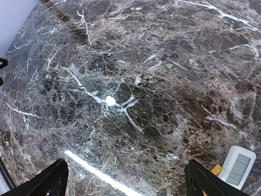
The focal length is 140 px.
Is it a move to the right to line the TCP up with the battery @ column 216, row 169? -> Yes.
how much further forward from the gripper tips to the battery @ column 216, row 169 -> The gripper's remaining advance to be level with the battery @ column 216, row 169 is 2.2 cm.
